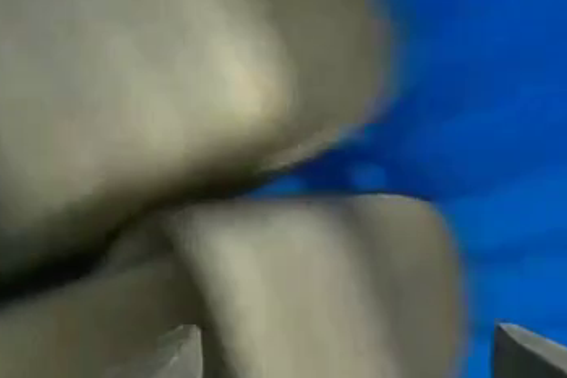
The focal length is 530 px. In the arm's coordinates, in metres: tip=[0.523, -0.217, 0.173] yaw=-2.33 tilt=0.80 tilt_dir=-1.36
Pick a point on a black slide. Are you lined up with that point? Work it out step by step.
Black slide: at (313, 325)
Spot straight below the gripper: (284, 358)
Offset right in the image ≈ 0.012 m
Offset up in the image ≈ 0.010 m
Image right, in the arm's axes = (cos(yaw), sin(yaw)) = (cos(-2.33), sin(-2.33)) = (-0.688, -0.725)
Image up, in the arm's axes = (-sin(yaw), cos(yaw)) = (0.725, -0.688)
Move = offset right × image right + offset up × image up = 0.012 × (-0.688, -0.725) + 0.010 × (0.725, -0.688) = (-0.001, -0.016) m
Goal = tip + move = (0.523, -0.217) + (-0.001, -0.016) = (0.522, -0.233) m
Distance to move = √((-0.001)² + (-0.016)²) = 0.016 m
Lined up (within 0.02 m)? 0.016 < 0.02, so yes
